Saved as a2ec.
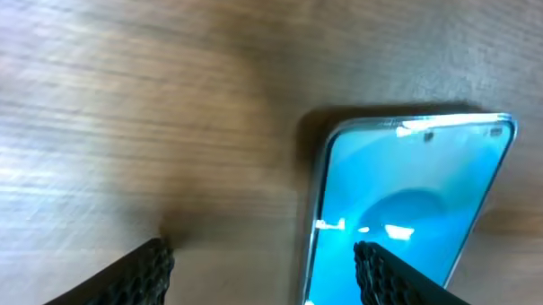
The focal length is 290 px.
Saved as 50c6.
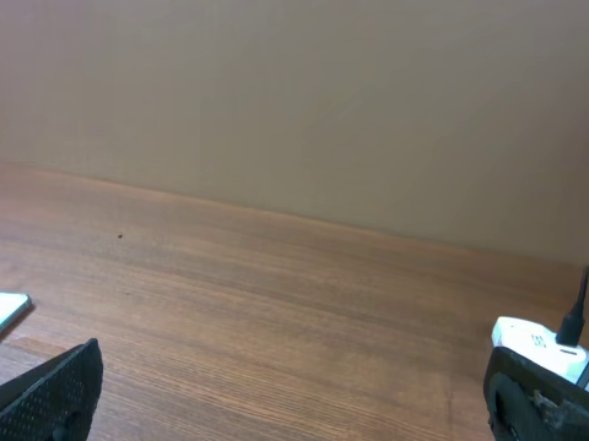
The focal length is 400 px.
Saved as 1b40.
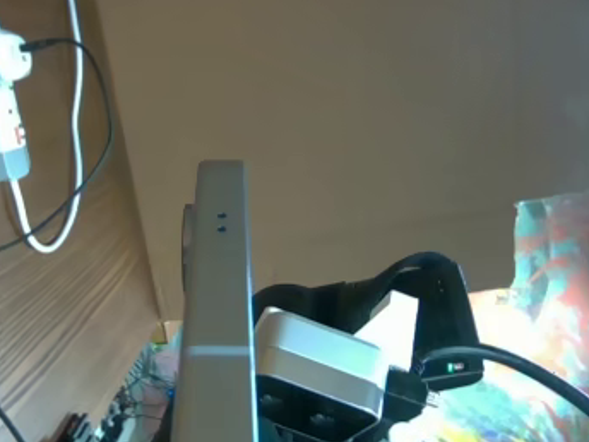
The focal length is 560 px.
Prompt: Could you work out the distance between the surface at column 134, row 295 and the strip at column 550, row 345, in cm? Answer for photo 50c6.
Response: The distance from the surface at column 134, row 295 to the strip at column 550, row 345 is 39.3 cm.

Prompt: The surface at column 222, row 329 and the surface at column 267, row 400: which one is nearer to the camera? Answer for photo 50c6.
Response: Depth-wise, of the surface at column 222, row 329 and the surface at column 267, row 400, the nearer is the surface at column 267, row 400.

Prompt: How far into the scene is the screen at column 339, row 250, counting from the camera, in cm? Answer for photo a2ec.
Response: Relative to the camera, the screen at column 339, row 250 sits at a depth of 10.8 cm.

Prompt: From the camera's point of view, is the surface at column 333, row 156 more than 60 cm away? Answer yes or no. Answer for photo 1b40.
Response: Yes

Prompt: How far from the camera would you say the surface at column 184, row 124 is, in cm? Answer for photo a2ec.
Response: From where the picture was taken, the surface at column 184, row 124 is about 8.1 cm away.

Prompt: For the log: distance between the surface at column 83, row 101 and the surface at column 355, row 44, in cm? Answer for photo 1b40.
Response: Straight-line distance, the surface at column 83, row 101 to the surface at column 355, row 44: 43.4 cm.

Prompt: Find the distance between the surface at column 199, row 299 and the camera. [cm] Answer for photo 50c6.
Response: The picture puts the surface at column 199, row 299 at a depth of 42.9 cm.

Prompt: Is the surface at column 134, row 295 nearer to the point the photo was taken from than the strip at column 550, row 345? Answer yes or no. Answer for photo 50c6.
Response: No

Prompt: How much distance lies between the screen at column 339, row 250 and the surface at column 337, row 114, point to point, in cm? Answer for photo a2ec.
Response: The distance of the screen at column 339, row 250 from the surface at column 337, row 114 is about 5.2 cm.

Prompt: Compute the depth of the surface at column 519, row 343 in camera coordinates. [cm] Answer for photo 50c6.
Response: Relative to the camera, the surface at column 519, row 343 sits at a depth of 32.2 cm.

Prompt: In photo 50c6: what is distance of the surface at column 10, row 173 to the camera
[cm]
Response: From the lens, the surface at column 10, row 173 is about 72.0 cm away.

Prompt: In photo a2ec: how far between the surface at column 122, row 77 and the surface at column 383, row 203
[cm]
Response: The distance from the surface at column 122, row 77 to the surface at column 383, row 203 is 9.0 cm.

